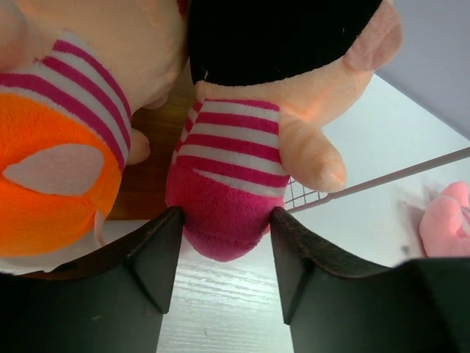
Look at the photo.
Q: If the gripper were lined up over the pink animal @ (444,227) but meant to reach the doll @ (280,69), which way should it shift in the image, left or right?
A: Left.
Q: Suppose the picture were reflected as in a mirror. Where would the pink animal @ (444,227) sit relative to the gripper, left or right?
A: Left.
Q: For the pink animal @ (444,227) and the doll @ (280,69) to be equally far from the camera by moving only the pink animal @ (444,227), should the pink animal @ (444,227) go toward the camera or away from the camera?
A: Toward the camera.
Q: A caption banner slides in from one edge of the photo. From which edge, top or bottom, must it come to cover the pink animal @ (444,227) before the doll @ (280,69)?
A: Bottom.
